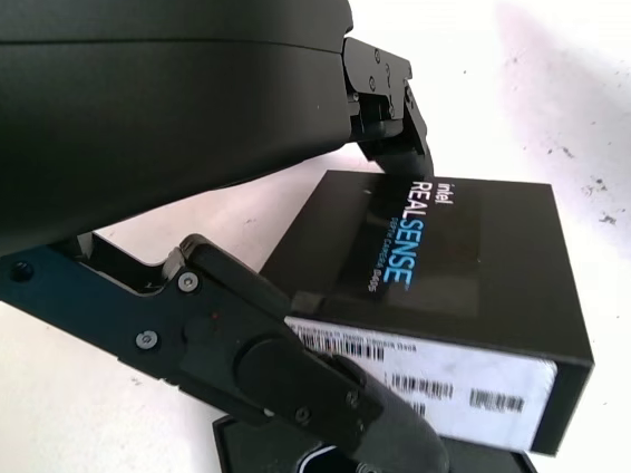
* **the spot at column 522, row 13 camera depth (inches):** 11
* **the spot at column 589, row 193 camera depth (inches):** 8
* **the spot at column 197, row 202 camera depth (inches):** 10
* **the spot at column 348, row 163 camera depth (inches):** 10
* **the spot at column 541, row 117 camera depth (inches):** 9
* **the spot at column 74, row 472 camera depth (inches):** 8
